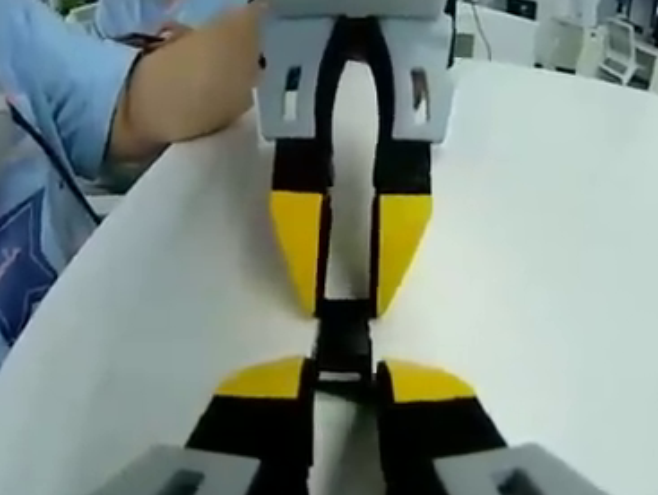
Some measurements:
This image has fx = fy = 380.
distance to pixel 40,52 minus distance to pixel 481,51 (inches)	-57.5
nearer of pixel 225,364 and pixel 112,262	pixel 225,364
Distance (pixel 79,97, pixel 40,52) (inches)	2.1
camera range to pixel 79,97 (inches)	9.4
